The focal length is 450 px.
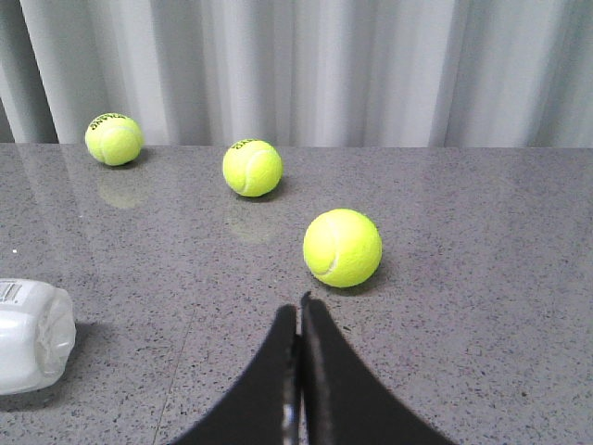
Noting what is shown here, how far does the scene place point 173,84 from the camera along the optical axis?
25.26 inches

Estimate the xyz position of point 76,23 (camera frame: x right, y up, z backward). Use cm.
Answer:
(-29.9, 25.2, -61.1)

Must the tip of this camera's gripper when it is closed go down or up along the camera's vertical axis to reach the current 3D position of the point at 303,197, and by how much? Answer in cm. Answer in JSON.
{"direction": "up", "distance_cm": 5.1}

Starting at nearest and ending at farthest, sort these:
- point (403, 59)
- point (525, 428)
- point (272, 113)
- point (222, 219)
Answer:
point (525, 428) → point (222, 219) → point (403, 59) → point (272, 113)

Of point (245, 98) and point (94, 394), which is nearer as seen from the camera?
point (94, 394)

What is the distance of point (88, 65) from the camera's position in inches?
25.20

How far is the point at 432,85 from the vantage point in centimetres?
64.0

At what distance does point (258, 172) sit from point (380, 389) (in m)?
0.44

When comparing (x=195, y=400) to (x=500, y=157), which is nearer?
(x=195, y=400)

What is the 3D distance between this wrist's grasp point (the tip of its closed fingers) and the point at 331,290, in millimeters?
278

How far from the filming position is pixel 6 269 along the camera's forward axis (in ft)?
1.38

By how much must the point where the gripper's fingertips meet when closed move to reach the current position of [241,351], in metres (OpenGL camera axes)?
(-0.044, -0.070, -0.215)

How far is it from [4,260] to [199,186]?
21.9 cm

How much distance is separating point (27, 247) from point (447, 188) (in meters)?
0.47

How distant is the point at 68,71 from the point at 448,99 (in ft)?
1.76

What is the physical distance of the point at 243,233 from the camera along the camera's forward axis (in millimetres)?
473

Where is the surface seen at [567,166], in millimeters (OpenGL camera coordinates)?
(365, 63, -625)

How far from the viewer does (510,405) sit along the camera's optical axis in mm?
295

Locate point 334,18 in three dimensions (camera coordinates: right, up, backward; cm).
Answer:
(4.5, 25.3, -59.3)

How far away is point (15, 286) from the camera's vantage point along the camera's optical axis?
0.30 meters

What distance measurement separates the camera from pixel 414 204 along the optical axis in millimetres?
528

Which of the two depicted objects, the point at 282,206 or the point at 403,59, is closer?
the point at 282,206

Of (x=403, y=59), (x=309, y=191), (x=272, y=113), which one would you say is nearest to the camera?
(x=309, y=191)

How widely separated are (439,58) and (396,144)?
5.35 inches

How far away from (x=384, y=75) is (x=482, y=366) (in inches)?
17.64

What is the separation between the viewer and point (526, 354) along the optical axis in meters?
0.33

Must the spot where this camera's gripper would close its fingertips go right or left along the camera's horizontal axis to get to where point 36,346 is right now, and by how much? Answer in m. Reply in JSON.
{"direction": "left", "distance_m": 0.165}
